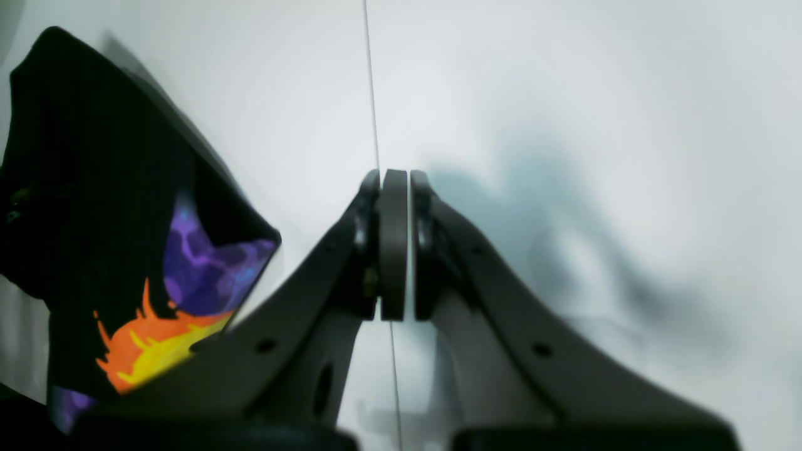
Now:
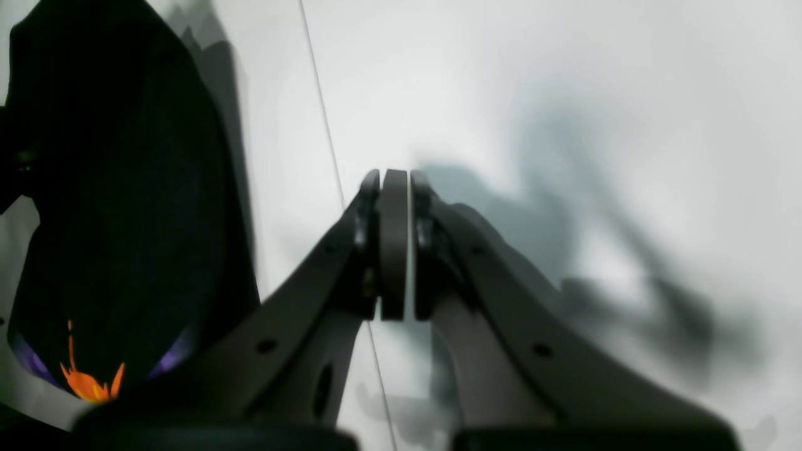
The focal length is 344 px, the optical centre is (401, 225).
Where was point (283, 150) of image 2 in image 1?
[333, 179]
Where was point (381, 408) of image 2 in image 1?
[392, 421]
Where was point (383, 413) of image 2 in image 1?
[393, 426]
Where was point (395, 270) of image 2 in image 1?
on the gripper
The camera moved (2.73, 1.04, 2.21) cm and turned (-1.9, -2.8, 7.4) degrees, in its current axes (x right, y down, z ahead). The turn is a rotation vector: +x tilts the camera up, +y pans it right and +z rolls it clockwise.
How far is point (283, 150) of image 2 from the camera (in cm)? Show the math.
Match in image 1: (333, 179)
Lens distortion: small
With the camera's turn undone = (333, 179) rotated by (1.9, 2.8, -7.4) degrees = (344, 176)
Disparity in x = 344 - 283 = 61 px
Pixels from centre = 344 - 401 = -57 px
Depth = (focal length * move right - pixels from centre * move ahead) / disparity = (344 * 2.73 - (-57) * 2.21) / 61 = (939.12 - (-125.97)) / 61 = 1065.09 / 61 = 17.5 cm
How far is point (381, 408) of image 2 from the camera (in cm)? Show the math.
Match in image 1: (392, 421)
Lens distortion: small
With the camera's turn undone = (392, 421) rotated by (1.9, 2.8, -7.4) degrees = (433, 405)
Disparity in x = 433 - 381 = 52 px
Pixels from centre = 433 - 401 = 32 px
Depth = (focal length * move right - pixels from centre * move ahead) / disparity = (344 * 2.73 - 32 * 2.21) / 52 = (939.12 - 70.72) / 52 = 868.4 / 52 = 16.7 cm
